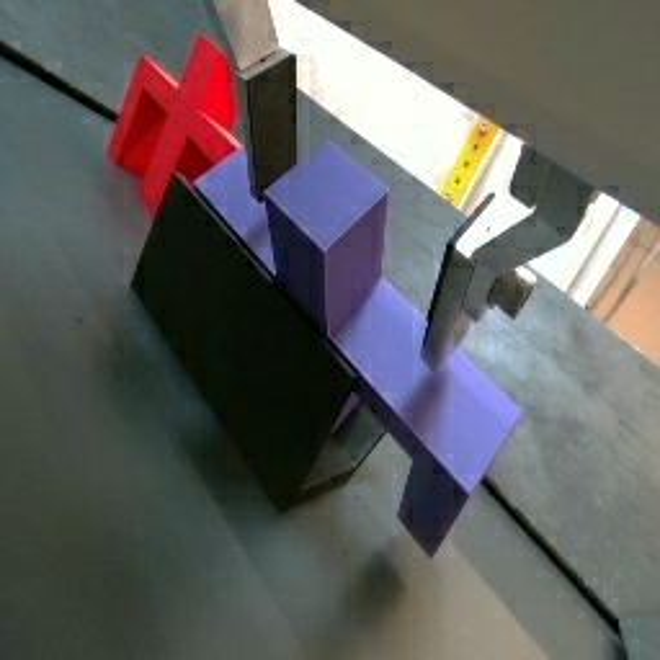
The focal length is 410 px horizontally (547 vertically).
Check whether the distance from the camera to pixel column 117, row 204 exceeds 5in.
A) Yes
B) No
A) Yes
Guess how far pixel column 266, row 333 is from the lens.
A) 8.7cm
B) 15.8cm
B) 15.8cm
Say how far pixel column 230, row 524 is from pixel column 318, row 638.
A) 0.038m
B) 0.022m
A) 0.038m
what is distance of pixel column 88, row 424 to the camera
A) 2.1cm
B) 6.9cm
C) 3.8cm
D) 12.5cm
D) 12.5cm
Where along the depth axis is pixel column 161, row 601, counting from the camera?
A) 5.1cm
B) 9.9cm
B) 9.9cm
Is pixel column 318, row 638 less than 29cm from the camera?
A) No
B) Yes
B) Yes
